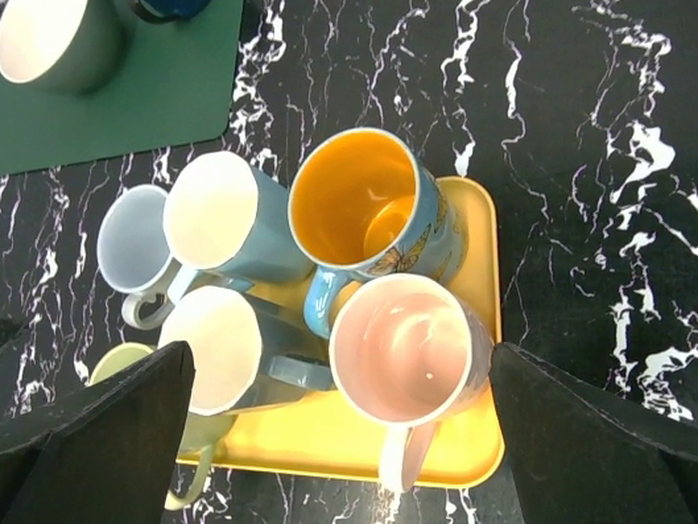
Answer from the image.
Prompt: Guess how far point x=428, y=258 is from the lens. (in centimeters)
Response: 32 cm

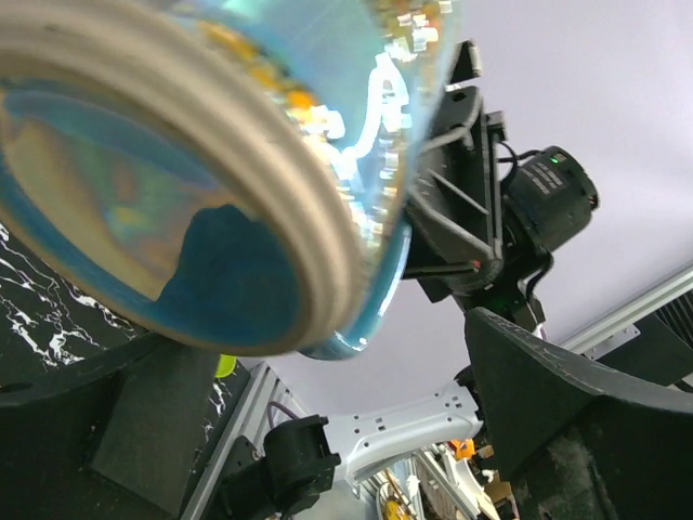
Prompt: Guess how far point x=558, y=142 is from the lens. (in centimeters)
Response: 70 cm

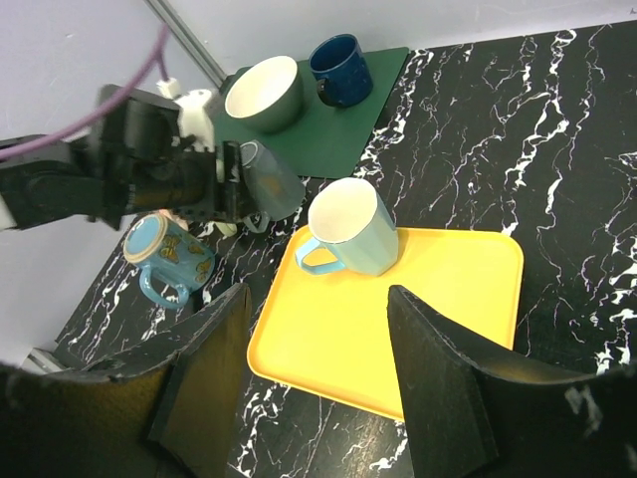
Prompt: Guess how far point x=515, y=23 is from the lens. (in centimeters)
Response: 59 cm

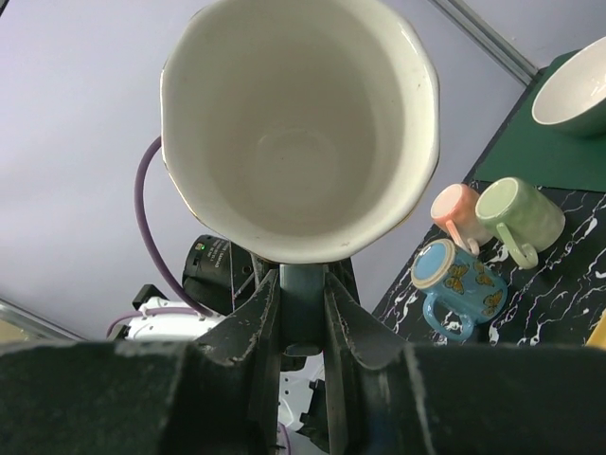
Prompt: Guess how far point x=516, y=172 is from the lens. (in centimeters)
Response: 66 cm

